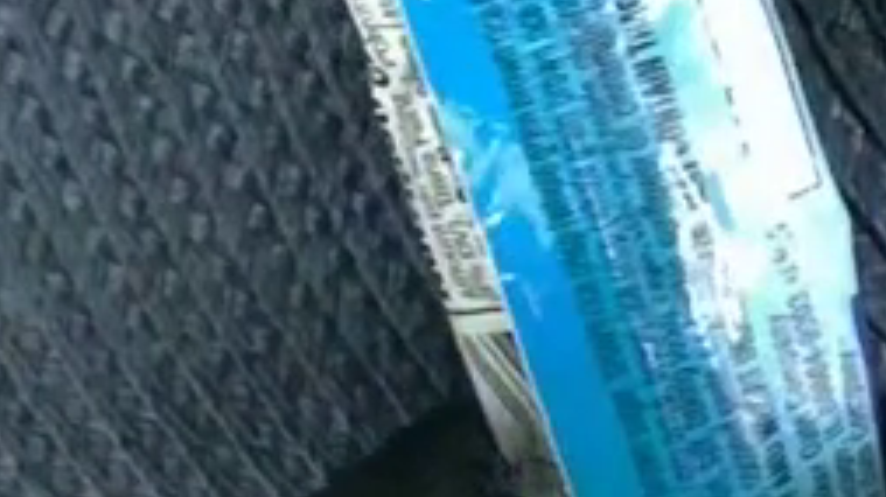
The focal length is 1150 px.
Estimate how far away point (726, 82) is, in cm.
8.2
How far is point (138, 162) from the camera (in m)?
0.099
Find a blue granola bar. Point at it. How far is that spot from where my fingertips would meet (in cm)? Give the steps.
Where the fingertips would meet: pixel (715, 456), depth ≈ 10.9 cm
Blue granola bar: pixel (614, 309), depth ≈ 8.3 cm
Ahead = object depth - fingertip depth = 8.3 - 10.9 = -2.6 cm
Right of the fingertips ≈ -1.0 cm
Down from the fingertips ≈ -1.5 cm
Straight-line distance = √(ahead² + right² + down²) = √((-2.6)² + (-1.0)² + (-1.5)²) = 3.2 cm
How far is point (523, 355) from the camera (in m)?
0.083
